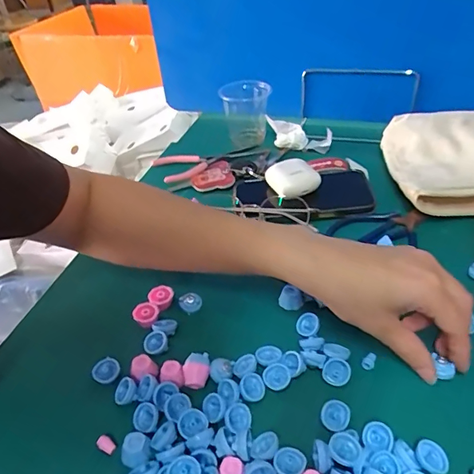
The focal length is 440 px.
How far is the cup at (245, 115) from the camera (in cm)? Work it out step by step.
Edge pixels: (242, 80), (242, 150)
Real span ≈ 9.5 cm
Span in the image = 150 - 80 = 70 px
Distance from the camera = focal length × real span / span in the image = 440 × 9.5 / 70 = 59.7 cm
